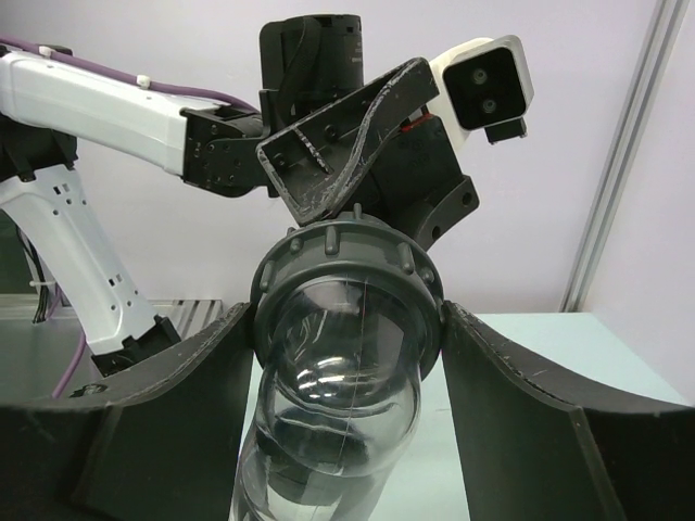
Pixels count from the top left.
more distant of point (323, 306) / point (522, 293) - Point (522, 293).
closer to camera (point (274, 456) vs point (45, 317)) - Point (274, 456).
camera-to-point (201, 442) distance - 9 centimeters.
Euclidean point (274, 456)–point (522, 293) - 85 centimeters.
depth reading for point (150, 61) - 64 centimeters.
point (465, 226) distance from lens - 81 centimeters.
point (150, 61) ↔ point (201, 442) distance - 70 centimeters.
